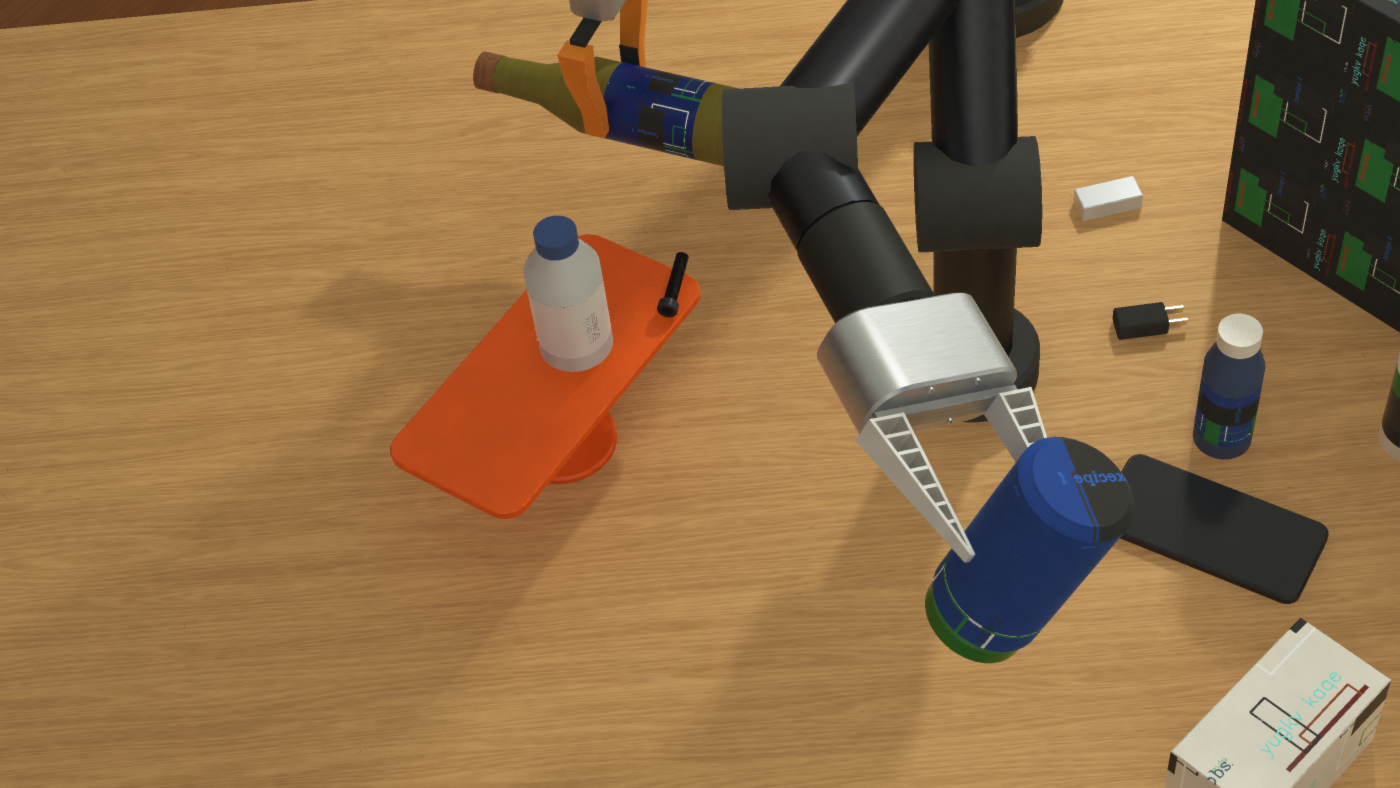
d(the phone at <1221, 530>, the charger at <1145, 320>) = 0.19 meters.
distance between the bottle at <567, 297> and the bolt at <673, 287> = 0.12 meters.
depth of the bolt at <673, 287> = 1.61 meters.
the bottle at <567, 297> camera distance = 1.52 meters.
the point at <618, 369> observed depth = 1.58 meters.
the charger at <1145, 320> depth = 1.67 meters.
